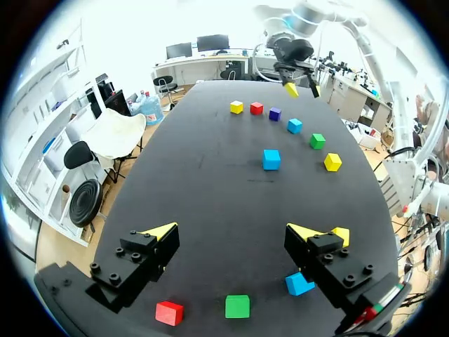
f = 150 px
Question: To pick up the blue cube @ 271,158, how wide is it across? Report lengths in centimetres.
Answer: 3.5

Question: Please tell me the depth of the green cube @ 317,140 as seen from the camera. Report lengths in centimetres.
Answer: 32.2

